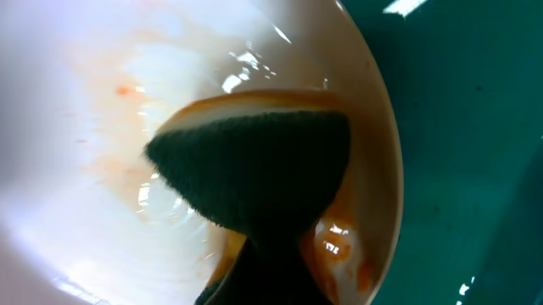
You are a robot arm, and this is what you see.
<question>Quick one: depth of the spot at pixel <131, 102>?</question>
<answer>11.0 cm.</answer>
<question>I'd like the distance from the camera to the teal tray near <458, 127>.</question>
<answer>8.6 cm.</answer>
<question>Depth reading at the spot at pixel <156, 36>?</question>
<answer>9.5 cm.</answer>
